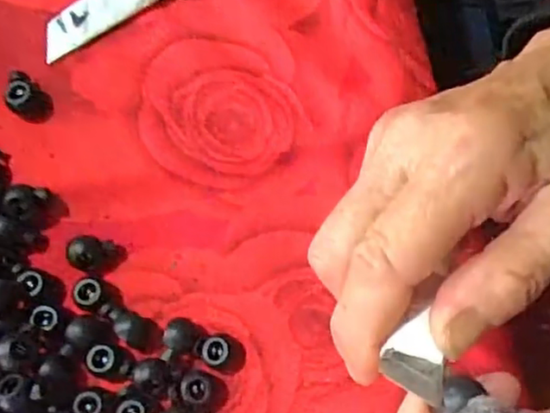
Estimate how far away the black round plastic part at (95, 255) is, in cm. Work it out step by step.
Opposite edges: (66, 246), (122, 261)
Actual size ≈ 2.5 cm
Size in pixels = √((122 − 66)² + (261 − 246)²) = 58 px
Focal length ≈ 630 px
Depth = focal length × actual size / size in pixels = 630 × 2.5 / 58 = 27.2 cm
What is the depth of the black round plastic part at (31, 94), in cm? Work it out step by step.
Opposite edges: (26, 74), (26, 122)
Actual size ≈ 2.2 cm
Size in pixels = 122 − 74 = 48 px
Depth = focal length × actual size / size in pixels = 630 × 2.2 / 48 = 28.9 cm
